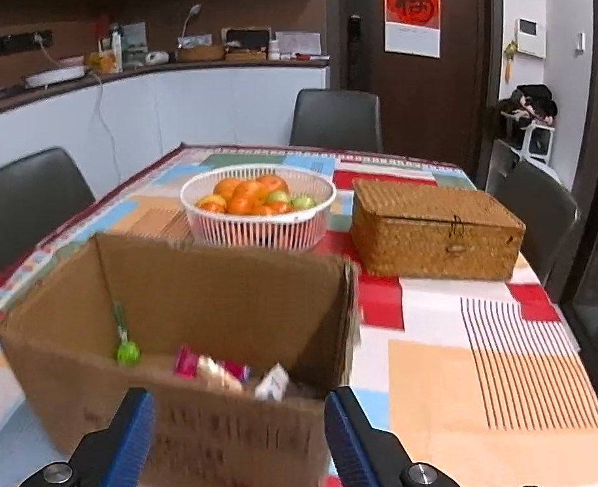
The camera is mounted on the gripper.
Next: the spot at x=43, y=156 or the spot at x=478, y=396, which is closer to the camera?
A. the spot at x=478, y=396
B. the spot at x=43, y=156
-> A.
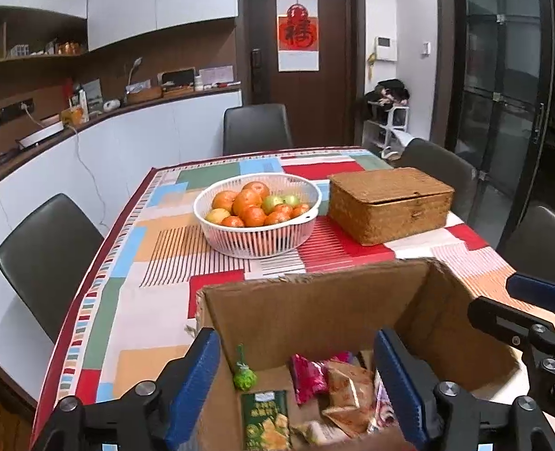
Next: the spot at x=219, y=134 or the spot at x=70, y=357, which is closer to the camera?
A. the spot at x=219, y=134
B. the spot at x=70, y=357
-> B.
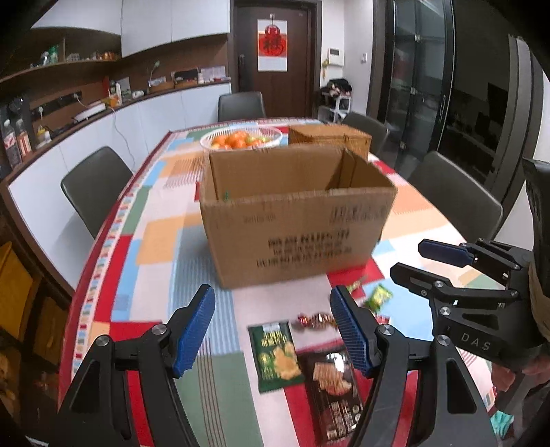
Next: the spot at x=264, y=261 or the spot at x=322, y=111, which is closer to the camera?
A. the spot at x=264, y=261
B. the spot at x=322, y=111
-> A.
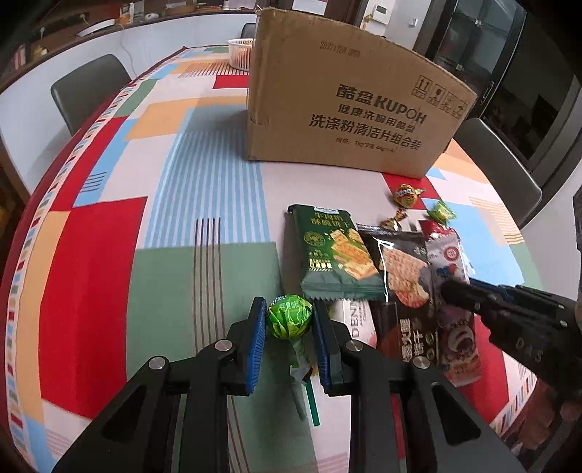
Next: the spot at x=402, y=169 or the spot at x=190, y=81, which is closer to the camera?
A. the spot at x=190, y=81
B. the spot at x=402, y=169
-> B.
